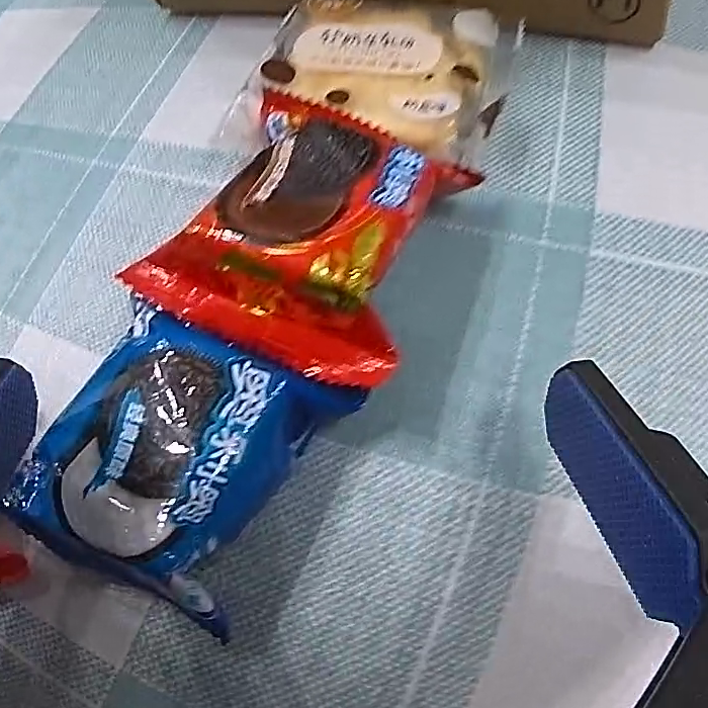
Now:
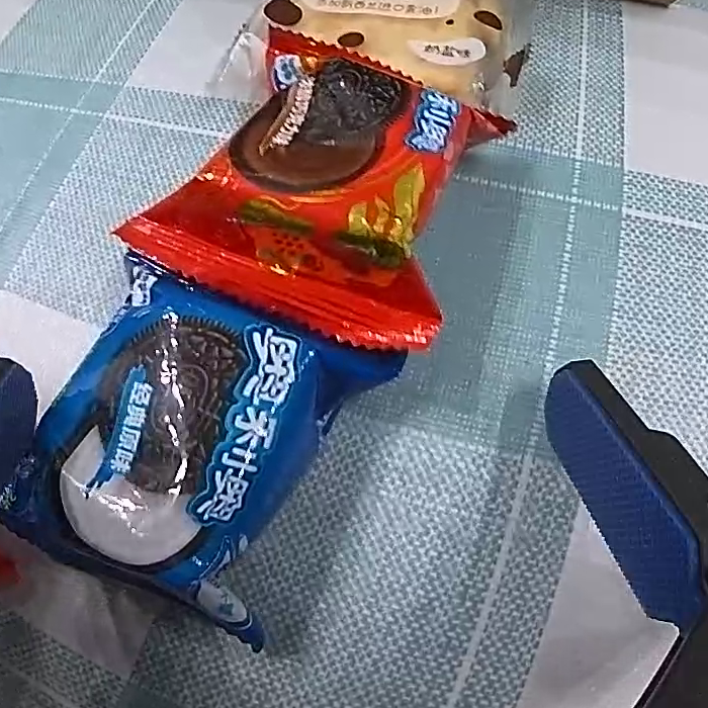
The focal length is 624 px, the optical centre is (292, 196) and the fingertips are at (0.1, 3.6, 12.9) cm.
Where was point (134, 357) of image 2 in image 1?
[130, 381]
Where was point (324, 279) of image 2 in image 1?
[294, 320]
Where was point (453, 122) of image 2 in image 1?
[417, 178]
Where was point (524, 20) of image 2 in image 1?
[504, 70]
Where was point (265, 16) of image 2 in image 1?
[261, 75]
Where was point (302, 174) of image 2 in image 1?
[277, 228]
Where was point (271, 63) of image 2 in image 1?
[264, 120]
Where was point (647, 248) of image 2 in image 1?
[613, 287]
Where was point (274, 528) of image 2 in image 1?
[246, 536]
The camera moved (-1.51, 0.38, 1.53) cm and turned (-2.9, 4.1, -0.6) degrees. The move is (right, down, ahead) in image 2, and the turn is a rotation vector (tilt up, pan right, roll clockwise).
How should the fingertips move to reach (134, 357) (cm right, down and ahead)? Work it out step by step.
Same point in image 1: (130, 381)
Lens distortion: small
Corrected for the turn = (130, 381) rotated by (2.9, -4.1, 0.6) degrees = (82, 349)
Disparity in x = 82 - 134 = -52 px
Pixels from centre = 82 - 292 = -210 px
Depth = (focal length · move right - pixels from centre · move ahead) / disparity = (624 · (-1.51) - (-210) · 1.53) / (-52) = (-942.24 - (-321.3)) / (-52) = -620.94 / (-52) = 11.9 cm
Right of the camera ≈ -3.2 cm
Down from the camera ≈ 3.2 cm
From the fingertips = (right, down, depth) - fingertips = (-3.2, 3.2, 11.9) - (0.1, 3.6, 12.9) = (-3.3, -0.4, -1.0) cm
Between the fingers? maybe
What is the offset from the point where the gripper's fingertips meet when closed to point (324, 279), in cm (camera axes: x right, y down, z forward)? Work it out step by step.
Same point in image 1: (294, 320)
Lens distortion: small
Corrected for the turn = (294, 320) rotated by (2.9, -4.1, 0.6) degrees = (248, 287)
Disparity in x = 248 - 324 = -76 px
Pixels from centre = 248 - 292 = -44 px
Depth = (focal length · move right - pixels from centre · move ahead) / disparity = (624 · (-1.51) - (-44) · 1.53) / (-76) = (-942.24 - (-67.32)) / (-76) = -874.92 / (-76) = 11.5 cm
Right of the camera = (x - centre x) · depth / focal length = (324 - 292) · 11.5 / 624 = 0.6 cm
Down from the camera = (y - centre y) · depth / focal length = (279 - 196) · 11.5 / 624 = 1.5 cm
From the fingertips = (right, down, depth) - fingertips = (0.6, 1.5, 11.5) - (0.1, 3.6, 12.9) = (0.5, -2.1, -1.4) cm
Between the fingers? no
